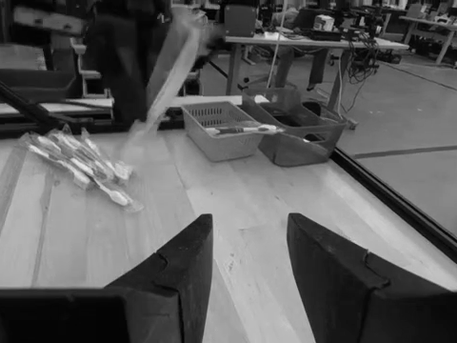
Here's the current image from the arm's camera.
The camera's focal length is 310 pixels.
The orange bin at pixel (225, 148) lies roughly forty-two centimetres from the fingertips.
